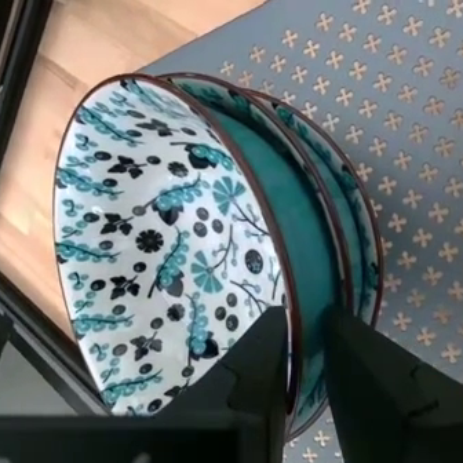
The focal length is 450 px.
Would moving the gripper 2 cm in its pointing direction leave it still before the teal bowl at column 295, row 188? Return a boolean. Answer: False
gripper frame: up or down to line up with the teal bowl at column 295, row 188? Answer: Up
